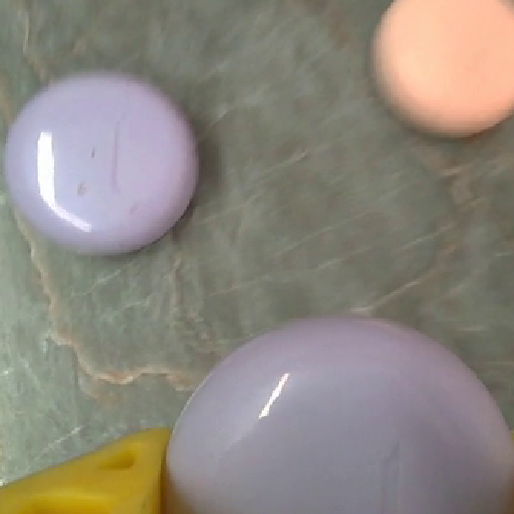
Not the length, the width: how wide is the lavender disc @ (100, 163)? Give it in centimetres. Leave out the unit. 4.9
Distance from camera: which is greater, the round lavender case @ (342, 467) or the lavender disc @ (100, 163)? lavender disc
